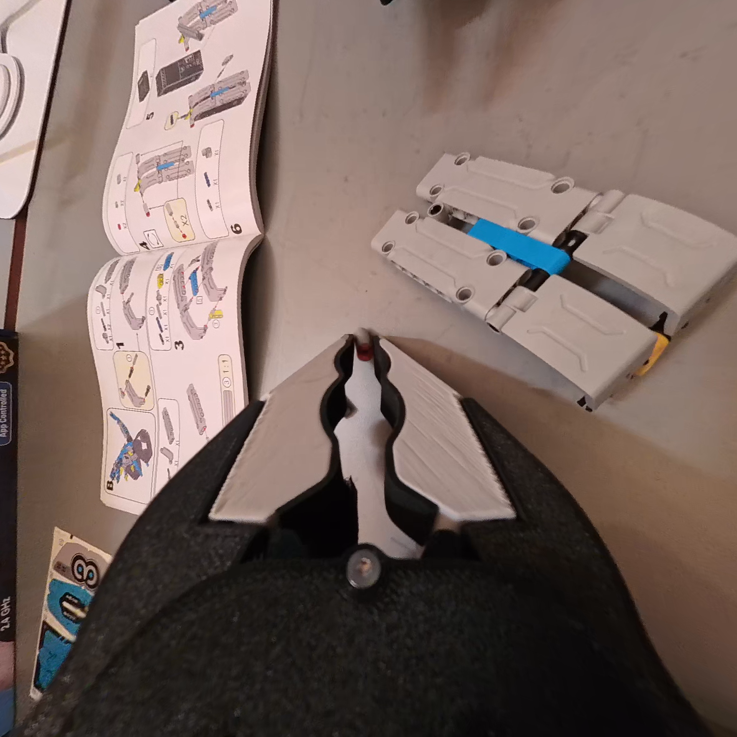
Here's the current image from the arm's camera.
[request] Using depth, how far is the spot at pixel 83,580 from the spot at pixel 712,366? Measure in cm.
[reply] 38.2 centimetres.
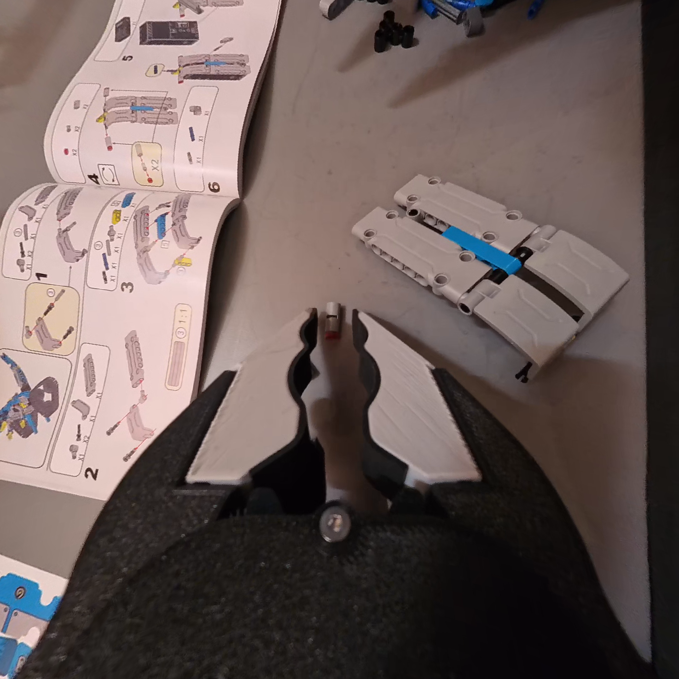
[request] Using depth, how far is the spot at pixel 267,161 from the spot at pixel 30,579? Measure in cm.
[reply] 26.5 centimetres.
